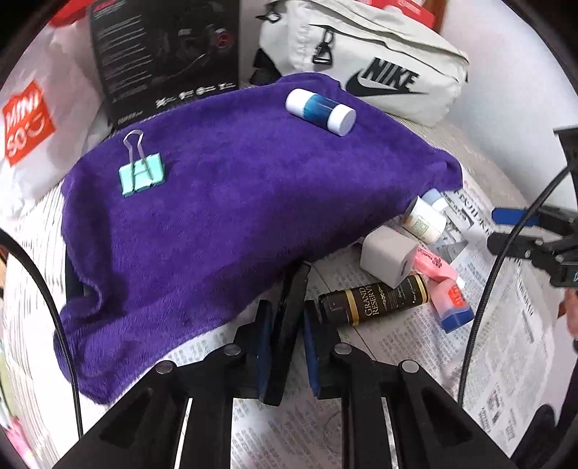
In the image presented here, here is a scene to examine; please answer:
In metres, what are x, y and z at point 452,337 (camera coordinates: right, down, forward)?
(0.122, 0.064, 0.120)

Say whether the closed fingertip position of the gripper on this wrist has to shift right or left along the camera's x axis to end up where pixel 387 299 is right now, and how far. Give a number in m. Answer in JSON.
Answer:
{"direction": "right", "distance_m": 0.064}

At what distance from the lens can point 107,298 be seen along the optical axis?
0.102 metres

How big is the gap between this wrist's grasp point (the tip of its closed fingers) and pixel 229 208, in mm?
82

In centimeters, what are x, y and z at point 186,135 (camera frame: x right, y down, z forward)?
(-10.8, -12.4, 19.9)

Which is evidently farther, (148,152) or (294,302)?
(148,152)

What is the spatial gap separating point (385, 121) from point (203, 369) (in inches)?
10.85

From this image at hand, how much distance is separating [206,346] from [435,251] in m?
0.189

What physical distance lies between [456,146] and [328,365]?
43.5cm

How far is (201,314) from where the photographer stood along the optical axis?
102 mm

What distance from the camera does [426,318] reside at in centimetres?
12.9

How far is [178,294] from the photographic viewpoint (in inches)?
3.64

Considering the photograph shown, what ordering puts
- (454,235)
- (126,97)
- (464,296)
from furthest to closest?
(126,97), (454,235), (464,296)

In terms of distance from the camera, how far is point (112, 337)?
78 millimetres

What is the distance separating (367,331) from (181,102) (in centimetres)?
37.1

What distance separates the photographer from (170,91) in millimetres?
228

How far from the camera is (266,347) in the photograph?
8.9 centimetres

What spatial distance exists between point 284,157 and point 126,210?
14.9cm

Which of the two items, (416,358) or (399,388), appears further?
(416,358)

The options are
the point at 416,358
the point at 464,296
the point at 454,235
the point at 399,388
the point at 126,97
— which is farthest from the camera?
the point at 126,97

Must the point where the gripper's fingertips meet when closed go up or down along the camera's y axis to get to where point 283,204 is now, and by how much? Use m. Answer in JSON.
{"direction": "up", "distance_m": 0.069}

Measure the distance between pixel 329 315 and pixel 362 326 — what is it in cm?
2.6

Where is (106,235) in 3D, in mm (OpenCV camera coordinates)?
(-145, -12, 136)

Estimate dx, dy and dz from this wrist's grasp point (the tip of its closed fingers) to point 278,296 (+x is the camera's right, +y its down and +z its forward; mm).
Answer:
(-4, -7, 2)

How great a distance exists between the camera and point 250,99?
21.6cm

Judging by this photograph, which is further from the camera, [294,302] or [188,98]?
[188,98]

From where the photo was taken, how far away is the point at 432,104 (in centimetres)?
25.1
